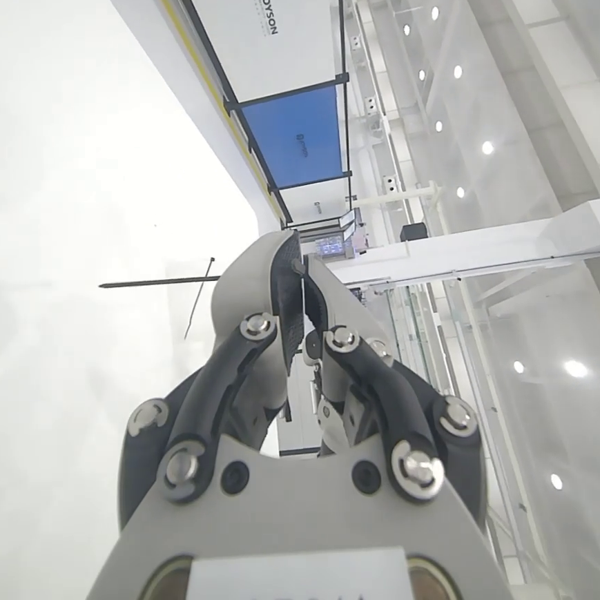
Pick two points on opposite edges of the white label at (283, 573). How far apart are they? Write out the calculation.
Physical size: about 3.2 cm
Edge pixels: (190, 573), (407, 573)
Size in pixels = 407 - 190 = 217 px
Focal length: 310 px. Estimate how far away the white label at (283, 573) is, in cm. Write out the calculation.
Distance from the camera = focal length * physical size / size in pixels = 310 * 3.2 / 217 = 4.6 cm
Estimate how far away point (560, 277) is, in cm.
329.1
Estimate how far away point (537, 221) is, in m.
3.051
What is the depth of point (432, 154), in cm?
484.2
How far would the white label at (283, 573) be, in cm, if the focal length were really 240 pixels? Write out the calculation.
Distance from the camera = focal length * physical size / size in pixels = 240 * 3.2 / 217 = 3.5 cm
